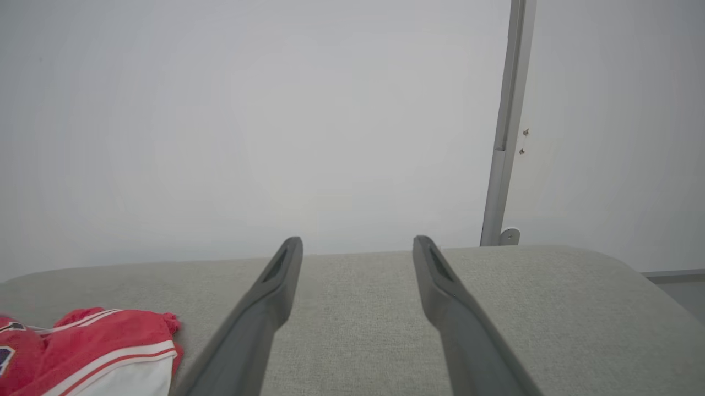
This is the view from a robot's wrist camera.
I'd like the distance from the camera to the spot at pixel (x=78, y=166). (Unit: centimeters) 53.1
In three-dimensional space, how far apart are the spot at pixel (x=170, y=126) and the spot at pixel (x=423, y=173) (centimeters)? 47.8
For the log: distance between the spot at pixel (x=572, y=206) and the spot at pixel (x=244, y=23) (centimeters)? 74.2
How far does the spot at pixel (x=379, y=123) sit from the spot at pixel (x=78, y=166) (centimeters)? 60.7
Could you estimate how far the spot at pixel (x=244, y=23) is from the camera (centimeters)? 42.4
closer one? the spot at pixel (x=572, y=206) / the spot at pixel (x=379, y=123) spot at pixel (x=379, y=123)
